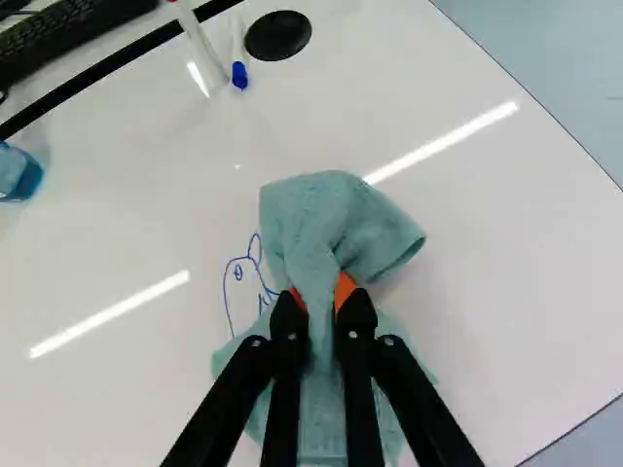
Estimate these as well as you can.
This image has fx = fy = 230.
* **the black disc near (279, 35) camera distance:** 0.299m
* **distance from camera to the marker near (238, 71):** 0.276m
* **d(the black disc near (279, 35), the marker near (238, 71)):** 0.082m
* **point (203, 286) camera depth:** 0.231m
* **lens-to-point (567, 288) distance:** 0.195m
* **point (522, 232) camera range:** 0.211m
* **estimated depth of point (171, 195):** 0.262m
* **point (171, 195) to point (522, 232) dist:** 0.359m
